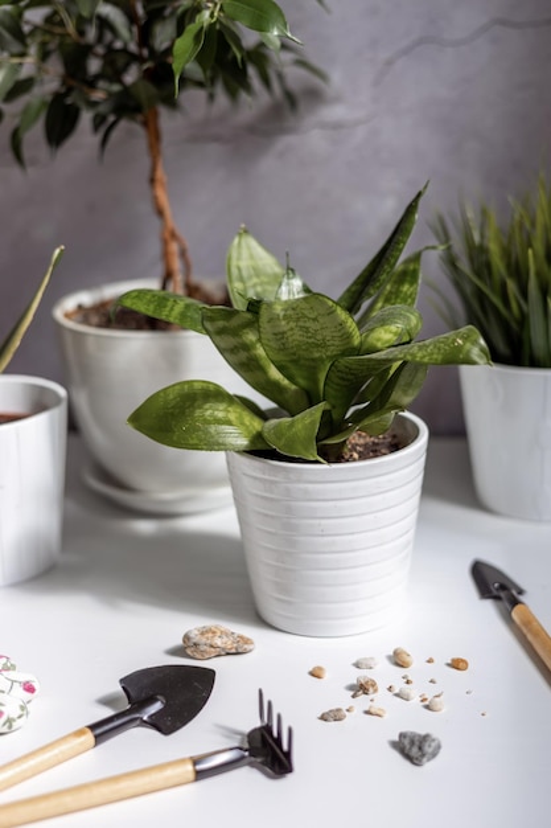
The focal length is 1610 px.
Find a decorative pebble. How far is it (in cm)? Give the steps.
Location: (216, 642)
Endpoints: (183, 640), (254, 643)
Size in the image = √((254 - 183)² + (643 - 640)²) = 71 px
Physical size ≈ 4.5 cm
Distance = focal length · physical size / size in the image = 1610 · 4.5 / 71 = 102.0 cm
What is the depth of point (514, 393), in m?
1.139
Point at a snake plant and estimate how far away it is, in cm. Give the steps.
Location: (303, 355)
Endpoints: (131, 415), (475, 328)
Size in the image = √((475 - 131)² + (415 - 328)²) = 355 px
Physical size ≈ 22.2 cm
Distance = focal length · physical size / size in the image = 1610 · 22.2 / 355 = 100.7 cm
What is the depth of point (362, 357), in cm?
96.5
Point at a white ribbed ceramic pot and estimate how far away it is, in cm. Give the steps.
Location: (330, 536)
Endpoints: (262, 615), (426, 427)
Size in the image = √((426 - 262)² + (615 - 427)²) = 249 px
Physical size ≈ 15.7 cm
Distance = focal length · physical size / size in the image = 1610 · 15.7 / 249 = 101.5 cm
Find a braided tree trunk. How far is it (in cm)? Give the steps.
Location: (164, 212)
Endpoints: (148, 110), (181, 292)
Size in the image = √((181 - 148)² + (292 - 110)²) = 185 px
Physical size ≈ 14.0 cm
Distance = focal length · physical size / size in the image = 1610 · 14.0 / 185 = 121.8 cm
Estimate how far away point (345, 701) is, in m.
0.968
